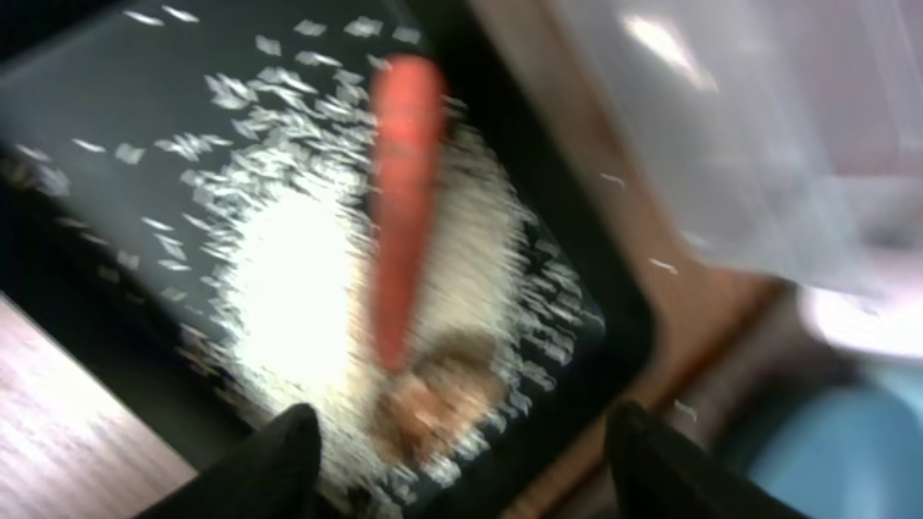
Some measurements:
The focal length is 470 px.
Judging by the wrist camera, the tool tip reaches alignment with the orange carrot at x=408, y=88 by moving up.
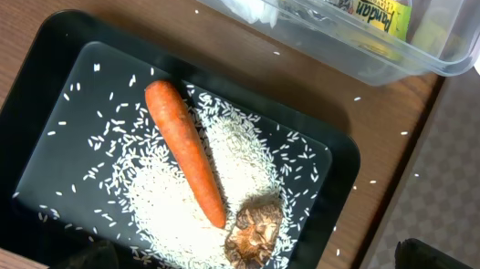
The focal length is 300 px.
Judging by the wrist camera, the tool tip reaches alignment with the black tray at x=78, y=42 by moving up.
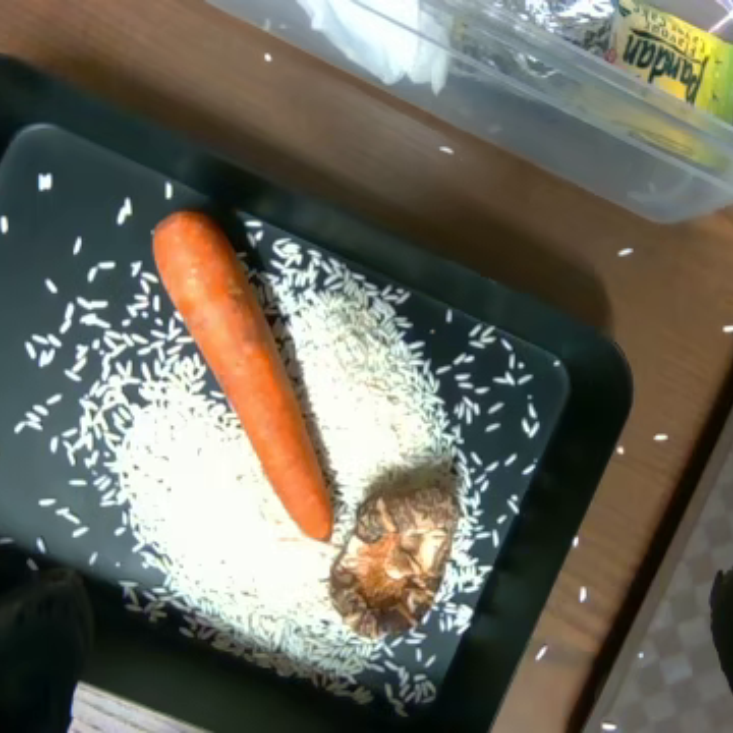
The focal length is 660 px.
Judging by the wrist camera, the tool tip reaches alignment with the white napkin at x=365, y=41 by moving up.
